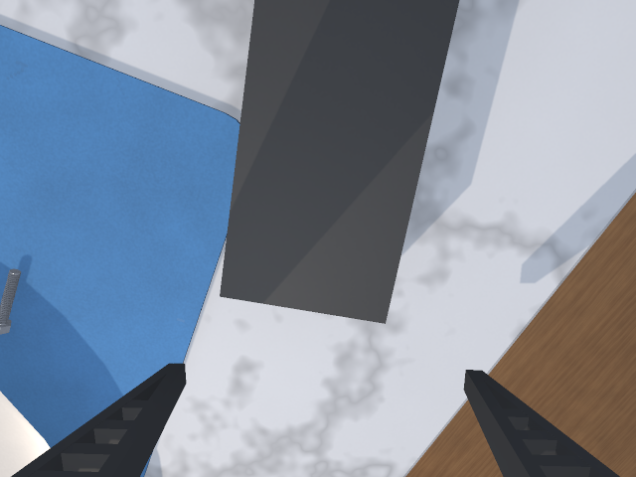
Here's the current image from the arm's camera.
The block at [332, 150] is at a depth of 0.100 m.
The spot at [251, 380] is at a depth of 0.145 m.
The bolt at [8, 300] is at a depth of 0.134 m.
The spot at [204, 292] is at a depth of 0.135 m.
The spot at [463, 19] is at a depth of 0.115 m.
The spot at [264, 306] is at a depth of 0.138 m.
